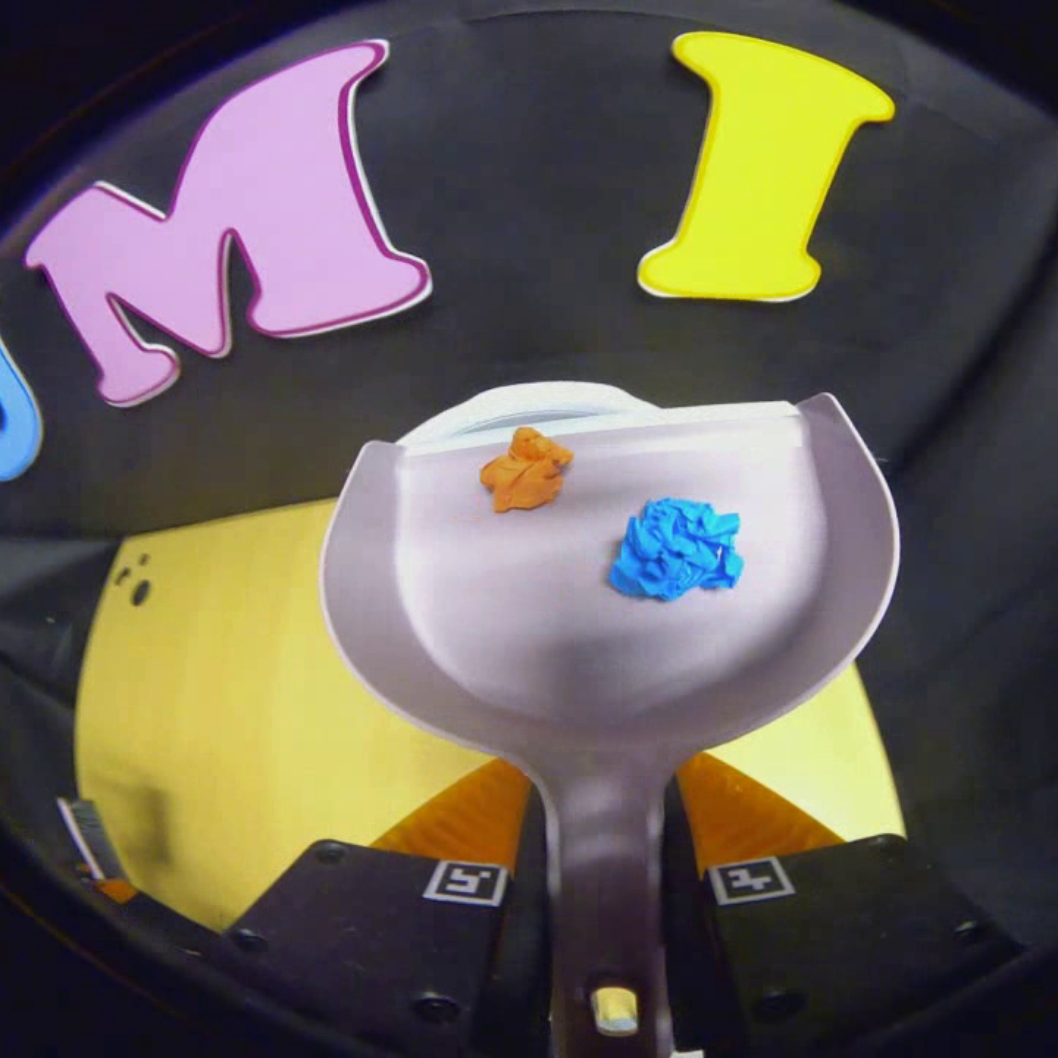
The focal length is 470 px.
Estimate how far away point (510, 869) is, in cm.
7.2
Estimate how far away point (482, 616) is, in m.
0.18
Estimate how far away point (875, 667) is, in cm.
63.3
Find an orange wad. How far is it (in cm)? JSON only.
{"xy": [528, 470], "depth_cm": 19.3}
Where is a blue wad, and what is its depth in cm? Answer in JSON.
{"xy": [676, 551], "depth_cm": 16.9}
